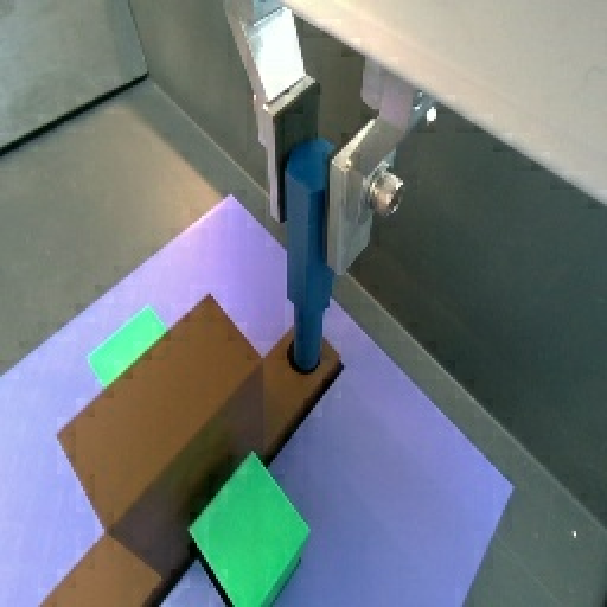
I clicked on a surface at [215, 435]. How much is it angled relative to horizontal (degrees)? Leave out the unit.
87

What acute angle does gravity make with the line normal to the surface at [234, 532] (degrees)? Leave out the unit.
1

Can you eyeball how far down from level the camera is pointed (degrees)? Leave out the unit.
54

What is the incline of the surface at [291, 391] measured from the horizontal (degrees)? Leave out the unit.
2

